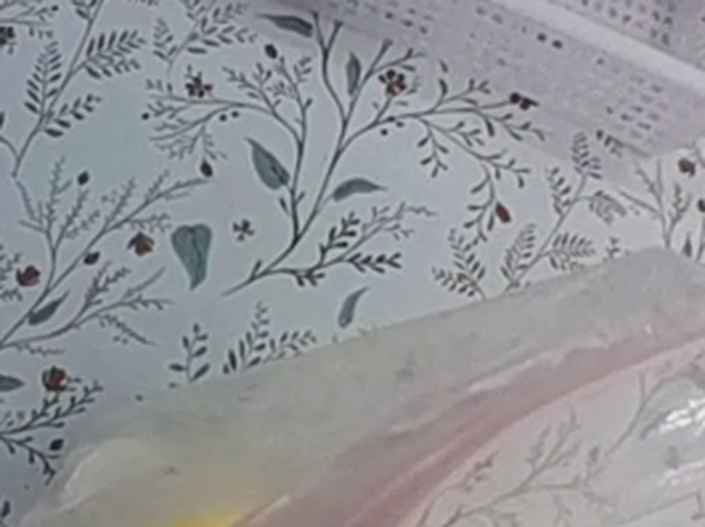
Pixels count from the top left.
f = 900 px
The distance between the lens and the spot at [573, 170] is 19.1 in.
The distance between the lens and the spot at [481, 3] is 15.5 in.
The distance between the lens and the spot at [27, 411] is 14.8 in.
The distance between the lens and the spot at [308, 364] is 15.9 in.
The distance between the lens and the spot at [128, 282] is 16.2 in.
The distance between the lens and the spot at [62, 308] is 15.7 in.
